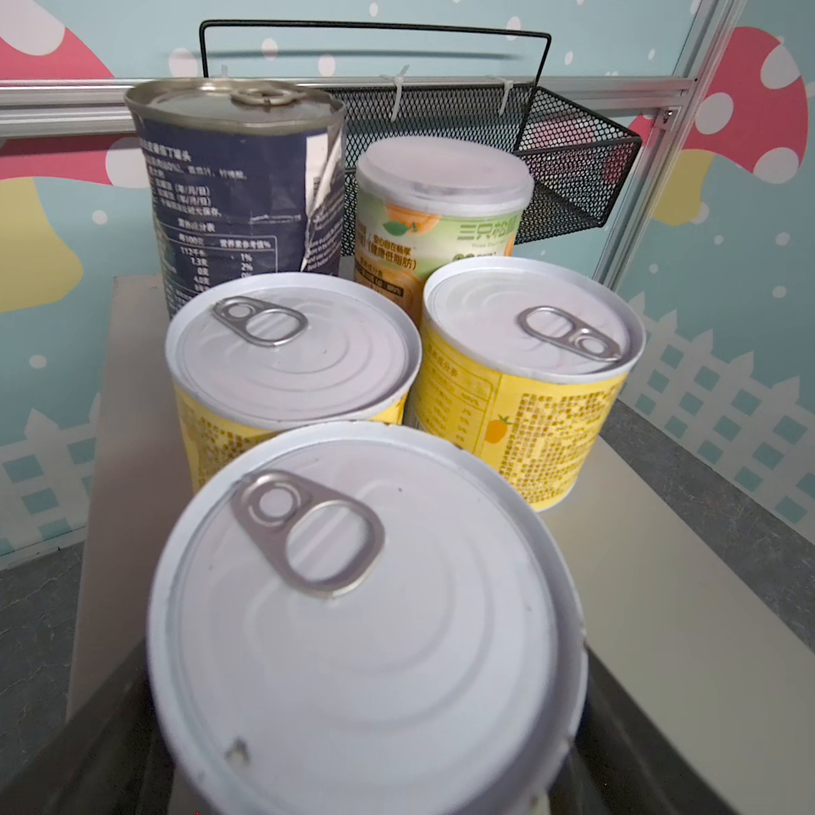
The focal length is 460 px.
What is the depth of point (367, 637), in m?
0.076
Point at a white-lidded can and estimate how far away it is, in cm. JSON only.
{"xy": [367, 638], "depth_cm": 7.6}
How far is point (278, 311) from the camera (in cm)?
14.8
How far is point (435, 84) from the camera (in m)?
0.449
